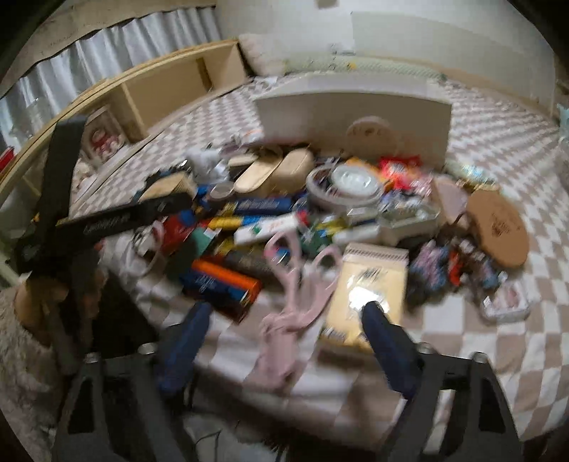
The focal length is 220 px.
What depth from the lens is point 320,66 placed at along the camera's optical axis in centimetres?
97.1

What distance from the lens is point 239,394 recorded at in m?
0.140

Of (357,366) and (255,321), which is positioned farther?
(255,321)

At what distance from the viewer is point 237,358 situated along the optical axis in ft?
0.510

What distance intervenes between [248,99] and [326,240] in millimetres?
803

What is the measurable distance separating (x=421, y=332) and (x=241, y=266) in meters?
0.167

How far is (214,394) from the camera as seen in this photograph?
0.468ft

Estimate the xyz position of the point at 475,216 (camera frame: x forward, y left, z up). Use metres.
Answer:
(0.157, -0.188, 0.018)

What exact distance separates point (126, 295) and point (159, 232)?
0.101 m

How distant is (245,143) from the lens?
29.9 cm

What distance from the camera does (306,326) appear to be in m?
0.163

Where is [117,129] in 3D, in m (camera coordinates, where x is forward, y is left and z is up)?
(0.575, 0.613, 0.388)

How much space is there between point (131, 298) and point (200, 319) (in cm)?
21.8

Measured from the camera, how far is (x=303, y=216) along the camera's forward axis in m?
0.227

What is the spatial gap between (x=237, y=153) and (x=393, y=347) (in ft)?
1.197

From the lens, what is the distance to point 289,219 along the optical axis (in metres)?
0.231

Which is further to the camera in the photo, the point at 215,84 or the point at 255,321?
the point at 215,84

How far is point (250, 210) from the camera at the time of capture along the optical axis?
0.250 meters

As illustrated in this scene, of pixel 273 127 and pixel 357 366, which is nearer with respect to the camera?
pixel 357 366

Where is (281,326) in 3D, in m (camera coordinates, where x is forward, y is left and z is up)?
(0.167, 0.002, -0.077)

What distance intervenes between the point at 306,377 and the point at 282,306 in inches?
2.58

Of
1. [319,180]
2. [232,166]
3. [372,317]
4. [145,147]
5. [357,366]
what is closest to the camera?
[372,317]

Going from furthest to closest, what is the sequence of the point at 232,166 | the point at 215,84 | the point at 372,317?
the point at 215,84 → the point at 232,166 → the point at 372,317
